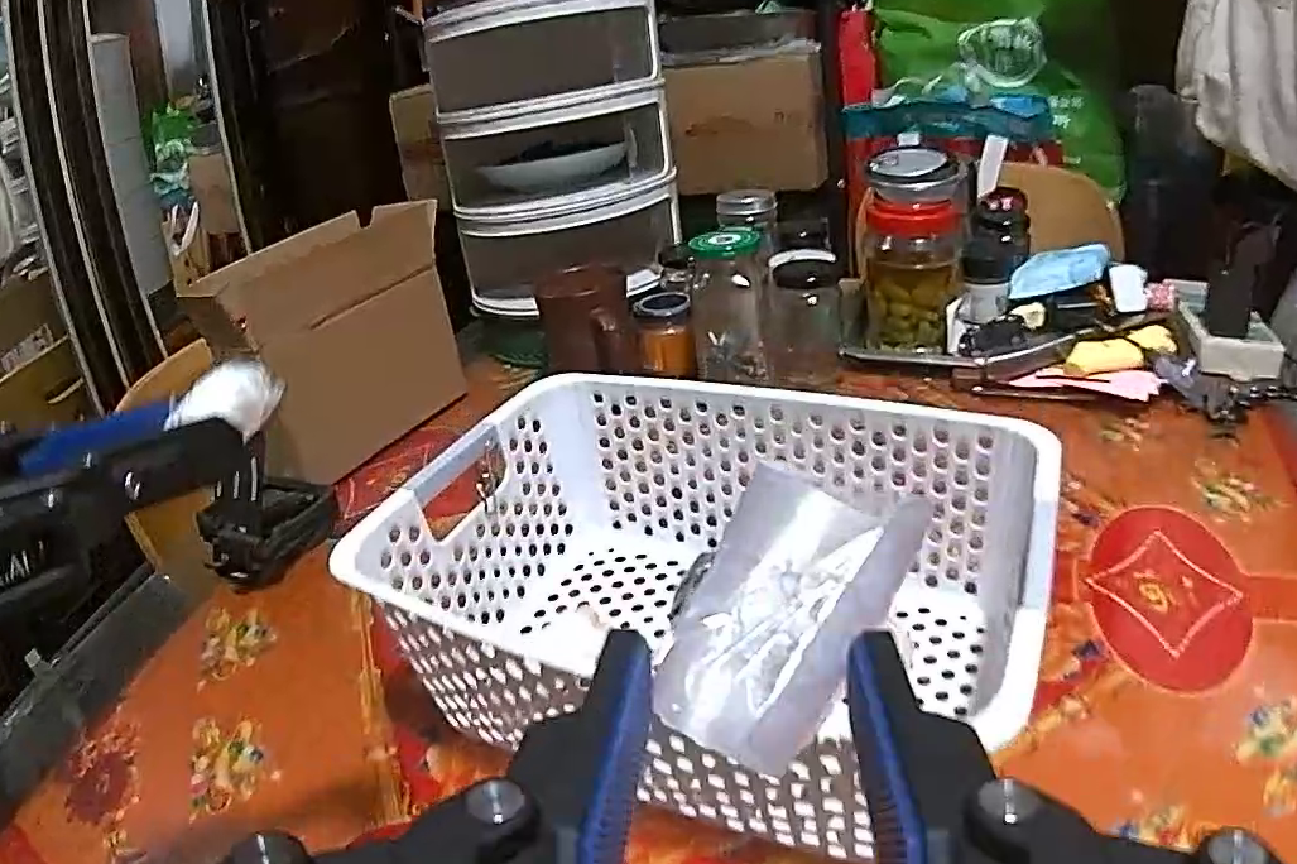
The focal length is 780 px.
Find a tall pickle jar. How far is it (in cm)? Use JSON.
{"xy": [913, 234], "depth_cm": 66.6}
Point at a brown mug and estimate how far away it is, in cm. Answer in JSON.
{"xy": [582, 303], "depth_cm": 65.4}
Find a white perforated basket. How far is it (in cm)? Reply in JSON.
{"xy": [611, 479], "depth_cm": 49.6}
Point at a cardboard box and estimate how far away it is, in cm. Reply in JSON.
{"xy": [345, 308], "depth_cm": 59.7}
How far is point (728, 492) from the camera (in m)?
0.470
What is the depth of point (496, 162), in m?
0.732
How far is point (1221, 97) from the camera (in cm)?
68.3
